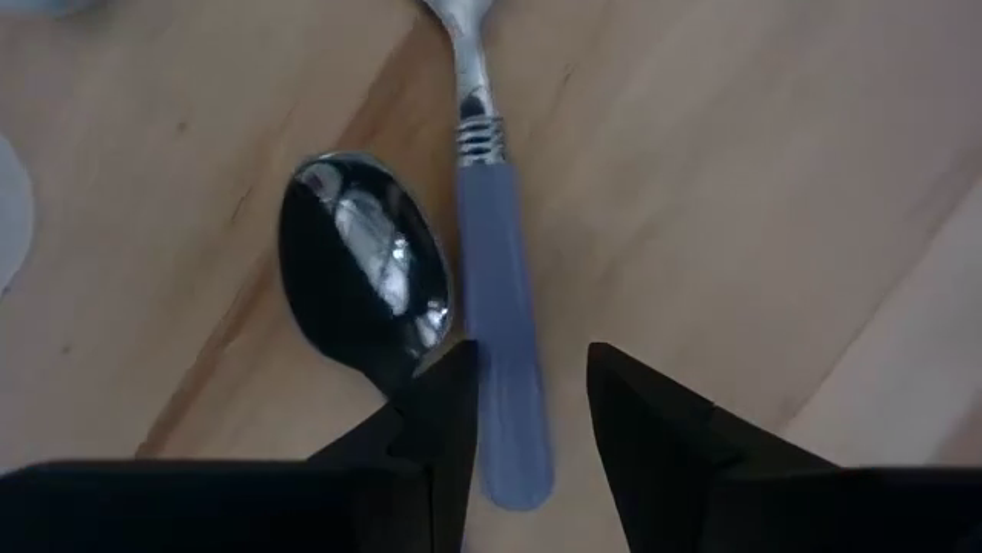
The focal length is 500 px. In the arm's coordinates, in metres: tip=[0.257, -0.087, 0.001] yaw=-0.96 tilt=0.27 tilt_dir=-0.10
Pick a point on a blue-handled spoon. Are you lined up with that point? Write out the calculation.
Blue-handled spoon: at (494, 354)
Where the gripper would land: (537, 364)
Gap right in the picture ≈ -0.009 m
Gap up in the picture ≈ 0.003 m
Picture right, in the arm's axes = (cos(yaw), sin(yaw)) = (cos(-0.96), sin(-0.96)) = (0.574, -0.819)
Picture up, in the arm's axes = (-sin(yaw), cos(yaw)) = (0.819, 0.574)
Move = gap right × picture right + gap up × picture up = -0.009 × (0.574, -0.819) + 0.003 × (0.819, 0.574) = (-0.003, 0.009) m
Goal = tip + move = (0.257, -0.087) + (-0.003, 0.009) = (0.254, -0.078) m
Distance to move = √((-0.003)² + 0.009²) = 0.009 m
Lined up (within 0.02 m)? 0.009 < 0.02, so yes
